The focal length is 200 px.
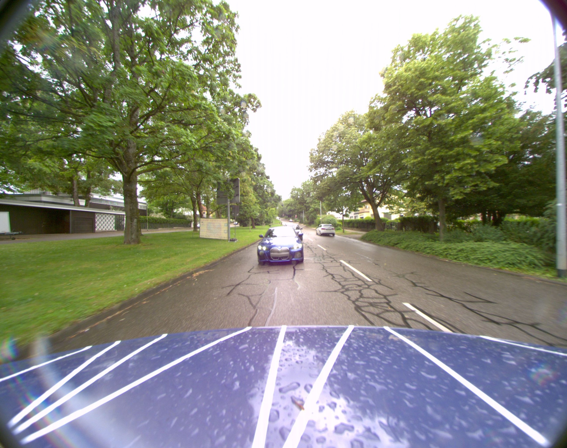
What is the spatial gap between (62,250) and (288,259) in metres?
11.3

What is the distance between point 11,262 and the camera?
706cm

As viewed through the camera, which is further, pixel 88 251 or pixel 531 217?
pixel 531 217

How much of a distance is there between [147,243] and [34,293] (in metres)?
9.18

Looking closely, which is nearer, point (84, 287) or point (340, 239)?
point (84, 287)

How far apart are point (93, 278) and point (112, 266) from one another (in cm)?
149

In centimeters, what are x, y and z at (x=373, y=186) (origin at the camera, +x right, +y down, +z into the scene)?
(762, -345, 1716)

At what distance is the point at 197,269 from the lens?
732 centimetres

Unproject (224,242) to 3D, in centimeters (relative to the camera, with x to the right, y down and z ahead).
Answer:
(-474, 129, 1571)

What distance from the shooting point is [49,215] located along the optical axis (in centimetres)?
2357

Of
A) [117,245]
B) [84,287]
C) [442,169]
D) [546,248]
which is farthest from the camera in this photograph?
[117,245]

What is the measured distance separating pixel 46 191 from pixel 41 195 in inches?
333

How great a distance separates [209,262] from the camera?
8459 mm

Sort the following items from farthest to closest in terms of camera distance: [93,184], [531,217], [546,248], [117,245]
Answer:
1. [93,184]
2. [531,217]
3. [117,245]
4. [546,248]

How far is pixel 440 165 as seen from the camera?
924 centimetres

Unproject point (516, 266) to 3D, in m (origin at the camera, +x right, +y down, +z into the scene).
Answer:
(7.53, 1.31, 6.47)

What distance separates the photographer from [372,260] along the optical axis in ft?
28.5

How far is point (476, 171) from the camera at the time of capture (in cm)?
792

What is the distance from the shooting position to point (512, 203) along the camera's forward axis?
34.9ft

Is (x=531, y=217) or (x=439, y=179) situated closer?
(x=439, y=179)

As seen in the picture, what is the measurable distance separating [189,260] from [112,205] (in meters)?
40.3

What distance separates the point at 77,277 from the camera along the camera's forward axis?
603 cm

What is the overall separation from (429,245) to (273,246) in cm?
798
